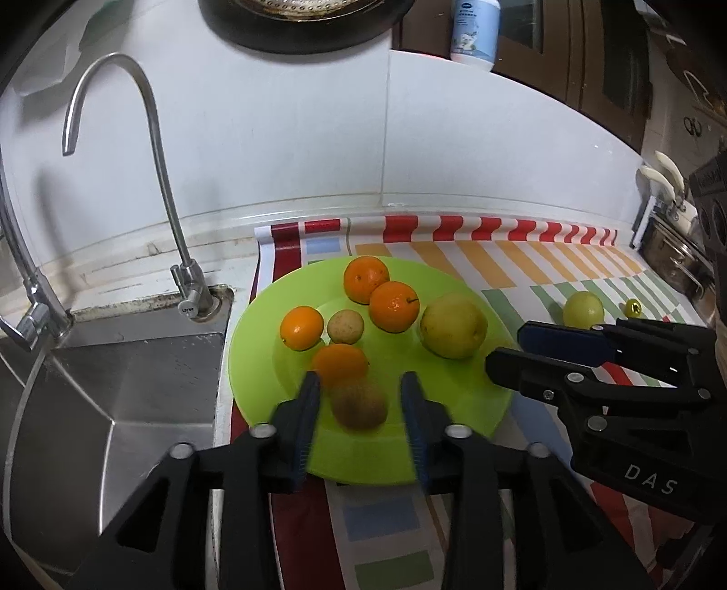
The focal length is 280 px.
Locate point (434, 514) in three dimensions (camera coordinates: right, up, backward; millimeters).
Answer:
(43, -121, -127)

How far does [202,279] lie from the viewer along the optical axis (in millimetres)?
257

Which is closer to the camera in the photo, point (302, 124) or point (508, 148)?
point (302, 124)

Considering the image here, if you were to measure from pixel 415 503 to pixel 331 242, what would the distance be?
292 millimetres

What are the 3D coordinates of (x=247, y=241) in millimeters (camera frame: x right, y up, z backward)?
(-139, 83, -319)

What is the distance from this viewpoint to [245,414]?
155mm

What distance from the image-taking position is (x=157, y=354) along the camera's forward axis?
0.230 metres

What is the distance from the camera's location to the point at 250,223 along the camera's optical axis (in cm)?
30.6

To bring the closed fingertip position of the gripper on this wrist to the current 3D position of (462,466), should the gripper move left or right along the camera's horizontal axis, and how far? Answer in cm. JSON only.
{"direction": "right", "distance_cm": 2.8}

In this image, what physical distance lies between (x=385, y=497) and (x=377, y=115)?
0.353m

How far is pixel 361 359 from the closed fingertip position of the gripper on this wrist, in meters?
0.051

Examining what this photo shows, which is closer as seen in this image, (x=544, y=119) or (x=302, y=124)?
(x=302, y=124)

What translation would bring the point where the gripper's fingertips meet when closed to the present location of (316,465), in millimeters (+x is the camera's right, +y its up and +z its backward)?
(-24, -52, -5)

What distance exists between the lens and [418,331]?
0.757 feet

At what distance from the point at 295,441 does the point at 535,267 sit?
0.381 metres

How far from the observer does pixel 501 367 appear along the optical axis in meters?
0.117

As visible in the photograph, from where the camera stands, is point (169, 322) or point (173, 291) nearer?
point (169, 322)

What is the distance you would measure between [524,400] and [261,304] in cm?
23.3

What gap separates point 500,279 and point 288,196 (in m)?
0.275

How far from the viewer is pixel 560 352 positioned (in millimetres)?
120

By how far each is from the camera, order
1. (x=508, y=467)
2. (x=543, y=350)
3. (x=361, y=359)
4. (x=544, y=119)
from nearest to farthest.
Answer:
(x=508, y=467), (x=543, y=350), (x=361, y=359), (x=544, y=119)

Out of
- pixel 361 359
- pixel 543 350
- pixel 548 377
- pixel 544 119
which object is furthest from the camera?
pixel 544 119

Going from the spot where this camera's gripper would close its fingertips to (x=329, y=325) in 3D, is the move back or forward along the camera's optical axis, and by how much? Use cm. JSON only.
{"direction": "forward", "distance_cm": 8.1}

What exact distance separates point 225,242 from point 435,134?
29.3 cm

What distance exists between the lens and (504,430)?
0.550ft

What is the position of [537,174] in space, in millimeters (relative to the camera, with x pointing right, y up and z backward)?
(281, 213, -340)

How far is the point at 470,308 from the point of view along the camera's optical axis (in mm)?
192
